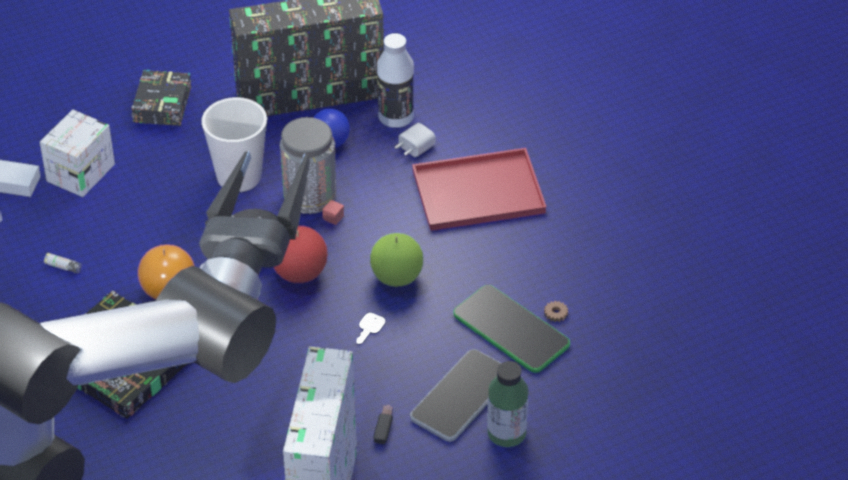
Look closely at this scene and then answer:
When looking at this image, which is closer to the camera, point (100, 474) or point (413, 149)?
point (100, 474)

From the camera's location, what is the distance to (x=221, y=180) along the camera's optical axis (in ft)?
10.166

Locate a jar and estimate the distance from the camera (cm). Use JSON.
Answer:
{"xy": [321, 157], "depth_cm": 300.0}

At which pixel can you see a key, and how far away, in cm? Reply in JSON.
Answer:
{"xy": [370, 326], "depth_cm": 292.2}

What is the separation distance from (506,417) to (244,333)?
0.411 m

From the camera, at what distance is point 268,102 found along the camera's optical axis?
10.475 feet

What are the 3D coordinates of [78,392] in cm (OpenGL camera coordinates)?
(-44.9, -19.8, -284.8)

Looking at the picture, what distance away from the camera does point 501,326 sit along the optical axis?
291.5 cm

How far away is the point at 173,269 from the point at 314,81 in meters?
0.420

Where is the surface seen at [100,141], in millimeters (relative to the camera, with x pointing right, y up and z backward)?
(-455, 138, -3083)

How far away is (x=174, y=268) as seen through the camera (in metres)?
2.913

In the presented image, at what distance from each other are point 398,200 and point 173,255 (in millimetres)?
350

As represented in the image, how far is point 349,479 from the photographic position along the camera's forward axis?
8.972ft

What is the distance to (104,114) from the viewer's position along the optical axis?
10.550 ft

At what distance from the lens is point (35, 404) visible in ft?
7.862

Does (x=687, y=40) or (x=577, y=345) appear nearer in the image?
(x=577, y=345)

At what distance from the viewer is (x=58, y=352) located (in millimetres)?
2389

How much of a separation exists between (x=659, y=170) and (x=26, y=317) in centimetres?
106.0

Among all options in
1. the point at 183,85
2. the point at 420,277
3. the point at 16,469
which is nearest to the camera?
the point at 16,469
